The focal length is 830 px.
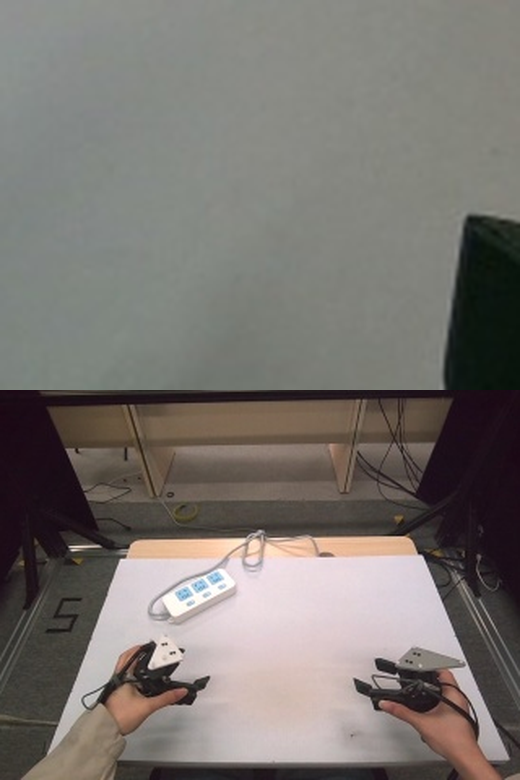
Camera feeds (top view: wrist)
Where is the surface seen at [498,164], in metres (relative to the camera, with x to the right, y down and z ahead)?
(0.052, -0.007, 0.198)

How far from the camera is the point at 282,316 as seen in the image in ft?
0.569

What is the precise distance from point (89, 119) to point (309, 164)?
2.08 inches

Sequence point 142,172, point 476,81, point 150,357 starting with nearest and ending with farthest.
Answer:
point 150,357
point 142,172
point 476,81

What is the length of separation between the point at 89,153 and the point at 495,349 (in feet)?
0.388

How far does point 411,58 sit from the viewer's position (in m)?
0.213

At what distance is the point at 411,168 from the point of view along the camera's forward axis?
196 mm

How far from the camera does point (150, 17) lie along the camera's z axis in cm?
21.4

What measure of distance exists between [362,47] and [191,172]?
5.6 cm

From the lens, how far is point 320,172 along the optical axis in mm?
193

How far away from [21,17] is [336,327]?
0.373ft

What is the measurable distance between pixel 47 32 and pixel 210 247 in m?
0.075

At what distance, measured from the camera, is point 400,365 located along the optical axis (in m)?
0.170

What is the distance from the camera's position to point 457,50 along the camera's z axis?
0.706 feet

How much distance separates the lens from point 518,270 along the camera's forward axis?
9.1 cm

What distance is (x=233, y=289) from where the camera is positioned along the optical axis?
0.176 meters

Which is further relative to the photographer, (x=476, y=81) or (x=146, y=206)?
(x=476, y=81)

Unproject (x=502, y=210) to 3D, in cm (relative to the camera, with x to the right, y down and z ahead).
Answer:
(5.1, 0.3, 19.2)

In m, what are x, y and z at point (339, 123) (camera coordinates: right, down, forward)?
(0.017, -0.017, 0.200)

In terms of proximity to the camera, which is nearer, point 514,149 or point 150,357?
point 150,357

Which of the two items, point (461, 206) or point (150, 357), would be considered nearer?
point (150, 357)

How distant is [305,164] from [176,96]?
36 mm

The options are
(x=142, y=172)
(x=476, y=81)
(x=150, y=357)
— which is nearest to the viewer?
(x=150, y=357)
